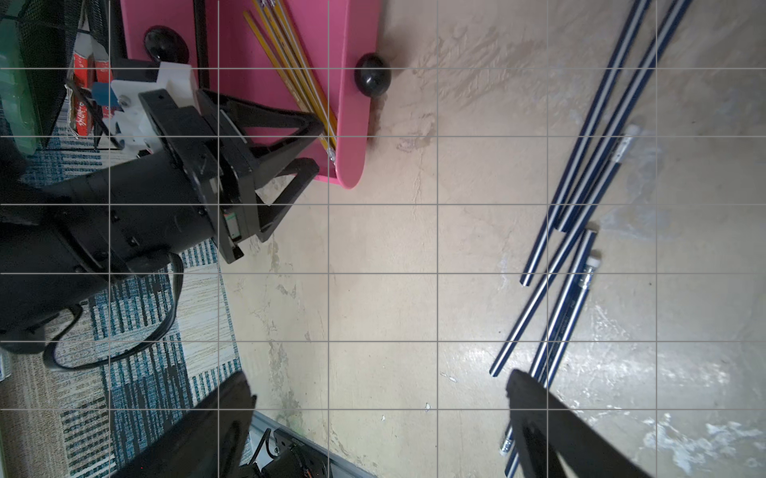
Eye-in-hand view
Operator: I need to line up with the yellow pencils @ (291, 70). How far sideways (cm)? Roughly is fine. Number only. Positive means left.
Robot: +9
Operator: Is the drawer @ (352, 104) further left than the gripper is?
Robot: Yes
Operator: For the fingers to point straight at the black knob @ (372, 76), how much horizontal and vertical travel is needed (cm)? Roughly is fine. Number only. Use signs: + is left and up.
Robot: [+1, +10]
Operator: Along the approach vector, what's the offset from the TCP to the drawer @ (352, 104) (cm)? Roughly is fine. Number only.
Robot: 19
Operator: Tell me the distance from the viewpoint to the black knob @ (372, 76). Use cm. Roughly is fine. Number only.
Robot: 22
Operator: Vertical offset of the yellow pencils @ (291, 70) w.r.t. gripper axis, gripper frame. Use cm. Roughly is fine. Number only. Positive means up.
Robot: +11
